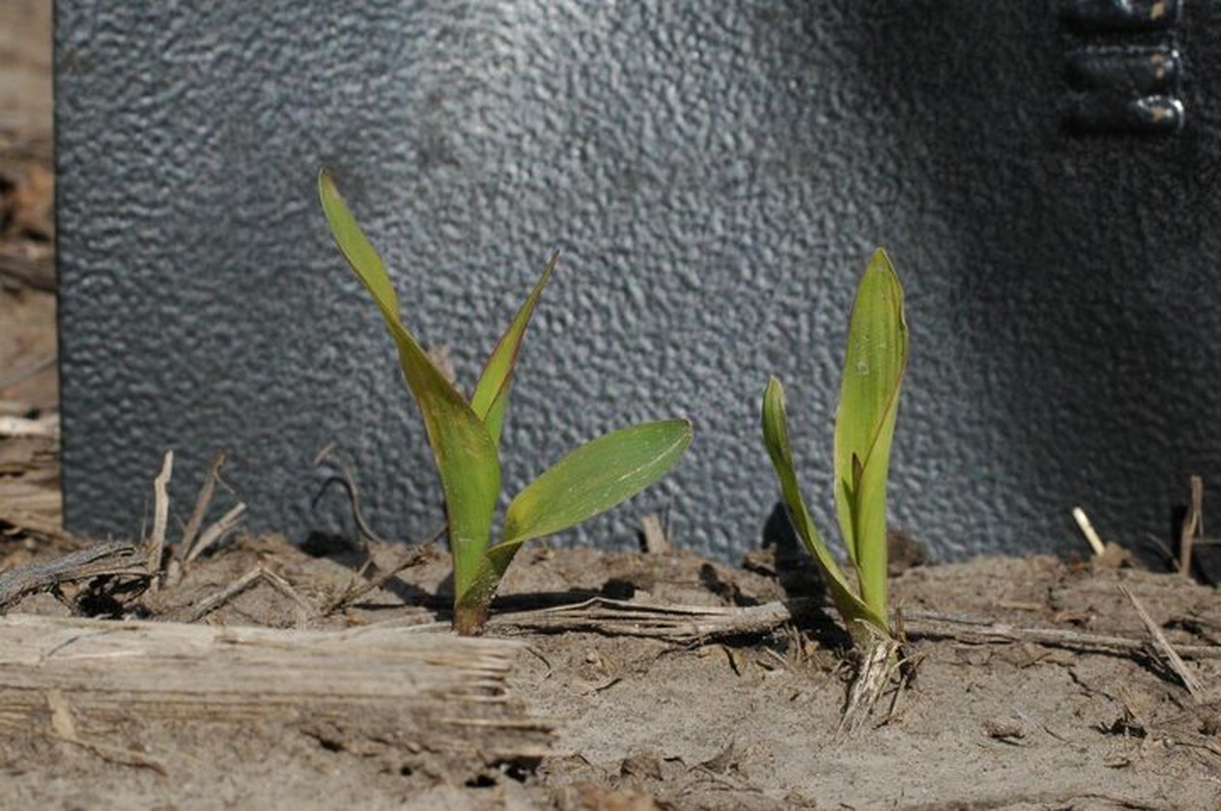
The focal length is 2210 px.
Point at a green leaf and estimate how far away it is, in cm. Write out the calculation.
Position in the image: (434, 404)
Edges: (323, 170), (485, 550)
Apparent size = sqrt((485 - 323)^2 + (550 - 170)^2) = 413 px
Physical size ≈ 6.0 cm
Distance = focal length * physical size / apparent size = 2210 * 6.0 / 413 = 32.1 cm
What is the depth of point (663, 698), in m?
0.33
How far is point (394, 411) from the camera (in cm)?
39.5
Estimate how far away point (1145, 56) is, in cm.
39.1
